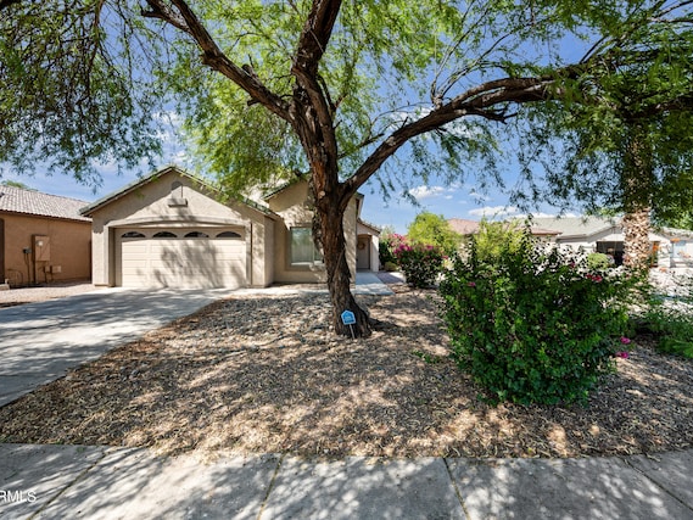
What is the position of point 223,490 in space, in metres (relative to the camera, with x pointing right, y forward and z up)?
(-0.85, 2.32, -1.58)

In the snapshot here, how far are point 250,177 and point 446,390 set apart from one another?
22.8 feet

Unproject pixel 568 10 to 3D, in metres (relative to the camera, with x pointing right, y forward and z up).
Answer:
(1.91, 2.99, 2.16)

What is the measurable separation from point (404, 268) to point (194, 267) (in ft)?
25.1

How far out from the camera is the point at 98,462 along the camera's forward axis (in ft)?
8.57

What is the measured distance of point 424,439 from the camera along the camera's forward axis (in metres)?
2.92

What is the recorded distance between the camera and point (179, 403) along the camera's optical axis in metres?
3.50

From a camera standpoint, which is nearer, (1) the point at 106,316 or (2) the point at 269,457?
(2) the point at 269,457

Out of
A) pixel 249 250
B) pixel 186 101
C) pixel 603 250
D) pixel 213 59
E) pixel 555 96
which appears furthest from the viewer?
pixel 603 250

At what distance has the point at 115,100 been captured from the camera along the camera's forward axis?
6.08 metres

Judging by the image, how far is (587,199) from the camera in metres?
5.78

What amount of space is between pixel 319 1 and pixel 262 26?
2513 millimetres

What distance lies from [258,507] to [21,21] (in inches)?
265

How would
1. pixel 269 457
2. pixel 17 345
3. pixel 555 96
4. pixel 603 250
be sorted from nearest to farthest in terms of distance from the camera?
pixel 269 457 < pixel 555 96 < pixel 17 345 < pixel 603 250

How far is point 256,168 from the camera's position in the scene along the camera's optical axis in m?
8.25

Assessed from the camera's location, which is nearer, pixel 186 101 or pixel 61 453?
pixel 61 453

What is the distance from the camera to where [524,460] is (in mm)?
2663

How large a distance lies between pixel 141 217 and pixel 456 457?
12.6 metres

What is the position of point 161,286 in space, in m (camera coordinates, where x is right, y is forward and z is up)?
(-6.72, 12.18, -0.97)

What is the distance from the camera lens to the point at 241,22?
6.36 meters

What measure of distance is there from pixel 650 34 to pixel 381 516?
15.1 feet

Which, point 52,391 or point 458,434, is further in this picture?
point 52,391

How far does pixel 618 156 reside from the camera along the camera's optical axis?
4.89m
